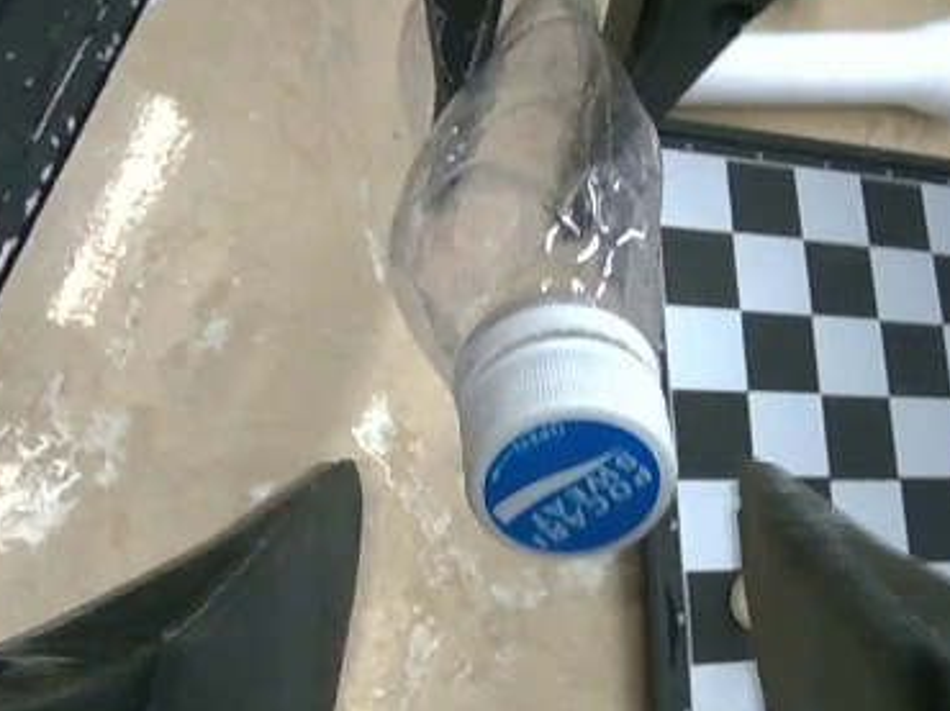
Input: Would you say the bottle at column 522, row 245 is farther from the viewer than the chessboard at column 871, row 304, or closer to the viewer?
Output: Closer
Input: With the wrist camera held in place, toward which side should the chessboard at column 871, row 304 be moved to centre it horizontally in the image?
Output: Left
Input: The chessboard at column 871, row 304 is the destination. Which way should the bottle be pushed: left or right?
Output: Right
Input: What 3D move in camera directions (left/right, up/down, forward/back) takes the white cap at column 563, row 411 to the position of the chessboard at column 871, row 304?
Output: Right by 140 mm, up by 33 mm and forward by 322 mm
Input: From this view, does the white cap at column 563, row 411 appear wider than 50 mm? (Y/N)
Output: N
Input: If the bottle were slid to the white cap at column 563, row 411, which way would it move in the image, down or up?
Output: Down
